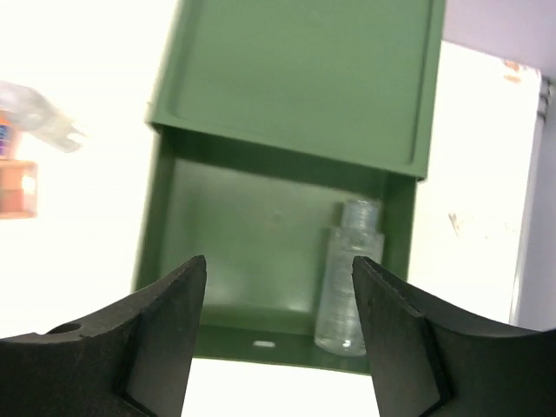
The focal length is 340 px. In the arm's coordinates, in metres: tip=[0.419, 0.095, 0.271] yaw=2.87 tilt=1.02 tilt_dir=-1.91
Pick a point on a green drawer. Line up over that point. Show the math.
Green drawer: at (234, 248)
Spot straight below the gripper: (263, 267)
Gap right in the picture ≈ -0.023 m
Gap up in the picture ≈ 0.015 m
Picture right, in the arm's axes = (cos(yaw), sin(yaw)) = (cos(2.87), sin(2.87)) = (-0.963, 0.268)
Picture up, in the arm's axes = (-sin(yaw), cos(yaw)) = (-0.268, -0.963)
Move = gap right × picture right + gap up × picture up = -0.023 × (-0.963, 0.268) + 0.015 × (-0.268, -0.963) = (0.018, -0.021) m
Target = tip + move = (0.419, 0.095) + (0.018, -0.021) = (0.437, 0.074) m
Distance to move = √(0.018² + (-0.021)²) = 0.028 m
Lined up to begin with (within 0.02 m)? 0.028 ≥ 0.02, so no
